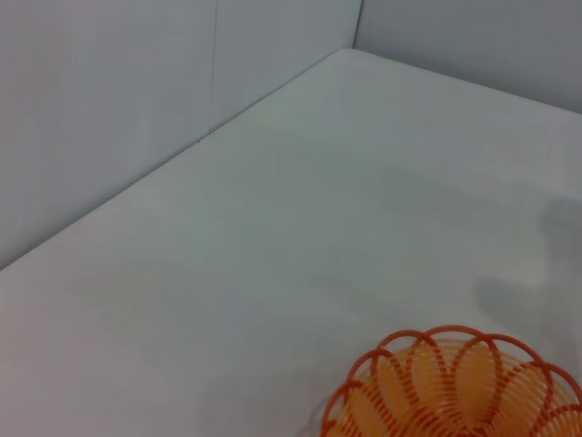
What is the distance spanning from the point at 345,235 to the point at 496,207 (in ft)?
0.549

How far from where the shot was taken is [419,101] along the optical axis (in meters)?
0.766

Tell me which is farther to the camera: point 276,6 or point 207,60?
point 276,6

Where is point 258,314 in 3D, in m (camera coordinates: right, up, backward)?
(-0.023, -0.067, -0.422)

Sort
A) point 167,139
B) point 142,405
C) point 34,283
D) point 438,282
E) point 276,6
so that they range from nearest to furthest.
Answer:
1. point 142,405
2. point 34,283
3. point 438,282
4. point 167,139
5. point 276,6

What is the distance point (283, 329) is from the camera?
1.357 ft

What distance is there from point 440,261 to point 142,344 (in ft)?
0.823

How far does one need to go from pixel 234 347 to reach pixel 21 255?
0.178 meters

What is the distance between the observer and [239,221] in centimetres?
50.7

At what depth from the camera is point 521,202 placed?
598mm

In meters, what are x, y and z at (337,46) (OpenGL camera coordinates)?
(0.065, 0.239, -0.856)

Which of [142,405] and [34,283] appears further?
[34,283]

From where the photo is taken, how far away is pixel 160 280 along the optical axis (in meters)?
0.435

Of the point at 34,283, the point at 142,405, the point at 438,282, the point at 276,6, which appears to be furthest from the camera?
the point at 276,6

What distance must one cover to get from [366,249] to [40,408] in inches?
10.68

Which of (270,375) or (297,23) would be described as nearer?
(270,375)

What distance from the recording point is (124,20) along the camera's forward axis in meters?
0.445

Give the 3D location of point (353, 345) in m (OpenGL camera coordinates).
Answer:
(0.042, -0.086, -0.411)

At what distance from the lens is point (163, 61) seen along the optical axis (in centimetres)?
50.7

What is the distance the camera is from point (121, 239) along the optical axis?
18.35 inches

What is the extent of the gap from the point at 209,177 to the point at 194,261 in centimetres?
12.0

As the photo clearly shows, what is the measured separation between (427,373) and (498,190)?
1.001ft

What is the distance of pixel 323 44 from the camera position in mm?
808
